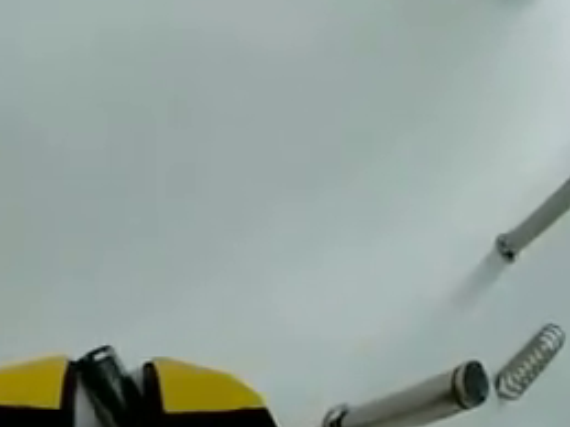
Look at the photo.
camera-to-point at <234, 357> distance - 14.3 centimetres
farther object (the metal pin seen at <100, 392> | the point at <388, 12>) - the point at <388, 12>
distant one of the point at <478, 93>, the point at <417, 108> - the point at <478, 93>
